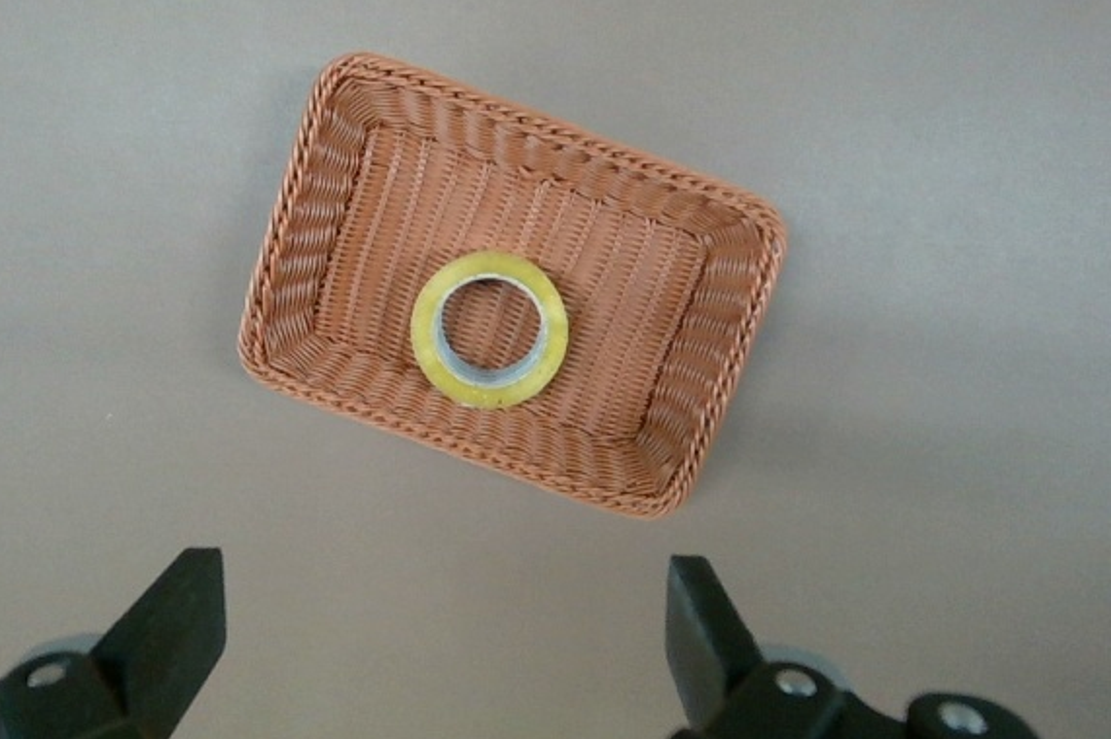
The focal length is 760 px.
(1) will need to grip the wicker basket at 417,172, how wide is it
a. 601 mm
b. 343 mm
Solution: b.
